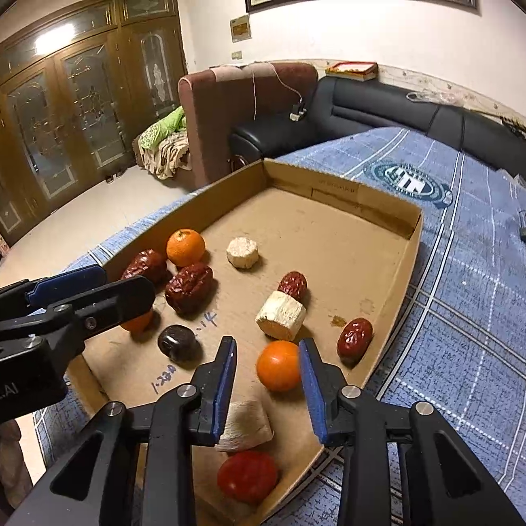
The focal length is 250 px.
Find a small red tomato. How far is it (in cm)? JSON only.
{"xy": [247, 477], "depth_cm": 8.9}
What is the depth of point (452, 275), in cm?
19.7
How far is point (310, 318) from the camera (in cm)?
17.6
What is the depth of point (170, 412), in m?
0.065
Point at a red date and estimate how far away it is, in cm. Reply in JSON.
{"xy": [353, 342], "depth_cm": 14.3}
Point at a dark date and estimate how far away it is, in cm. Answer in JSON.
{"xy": [187, 291], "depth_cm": 17.3}
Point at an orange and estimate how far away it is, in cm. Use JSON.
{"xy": [276, 366], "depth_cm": 12.6}
